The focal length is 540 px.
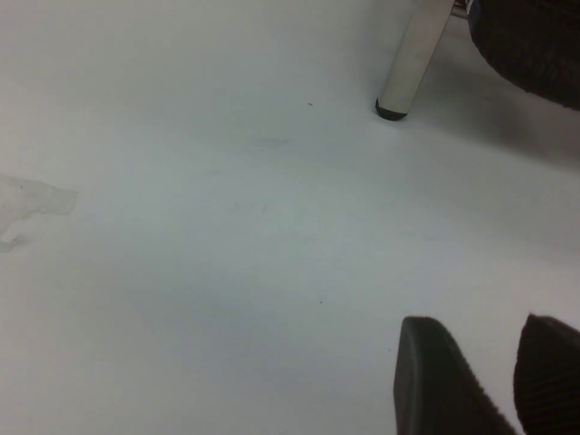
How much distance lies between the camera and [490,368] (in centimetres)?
25.3

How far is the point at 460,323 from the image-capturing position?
26.8cm

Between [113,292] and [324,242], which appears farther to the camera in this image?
[324,242]

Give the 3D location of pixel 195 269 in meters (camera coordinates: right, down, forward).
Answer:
(-0.045, 0.024, 0.256)

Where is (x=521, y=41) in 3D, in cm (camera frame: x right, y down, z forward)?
(11.8, -9.0, 28.7)

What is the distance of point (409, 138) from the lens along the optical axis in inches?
14.59

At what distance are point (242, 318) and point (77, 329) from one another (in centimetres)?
6.9

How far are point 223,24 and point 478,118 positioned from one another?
0.21 m

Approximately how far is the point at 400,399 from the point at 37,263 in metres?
0.19

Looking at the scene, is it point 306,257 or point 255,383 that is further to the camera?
point 306,257

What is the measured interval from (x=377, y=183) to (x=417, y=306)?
0.288 ft

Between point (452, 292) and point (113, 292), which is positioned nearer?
point (113, 292)

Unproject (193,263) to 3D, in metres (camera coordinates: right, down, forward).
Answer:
(-0.046, 0.022, 0.258)

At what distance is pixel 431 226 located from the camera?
31.3 centimetres

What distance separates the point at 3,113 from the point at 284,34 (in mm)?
222

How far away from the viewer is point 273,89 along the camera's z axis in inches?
14.74

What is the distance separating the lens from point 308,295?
26.0 centimetres

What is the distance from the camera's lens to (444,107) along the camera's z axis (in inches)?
16.13

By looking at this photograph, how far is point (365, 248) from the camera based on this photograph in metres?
0.29

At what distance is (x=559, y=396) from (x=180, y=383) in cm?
15.1

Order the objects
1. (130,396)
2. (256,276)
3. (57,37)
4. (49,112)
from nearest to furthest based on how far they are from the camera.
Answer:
(130,396) < (256,276) < (49,112) < (57,37)

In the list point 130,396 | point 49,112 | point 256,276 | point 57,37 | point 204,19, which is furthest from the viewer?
point 204,19

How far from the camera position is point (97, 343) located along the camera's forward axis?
22.0cm
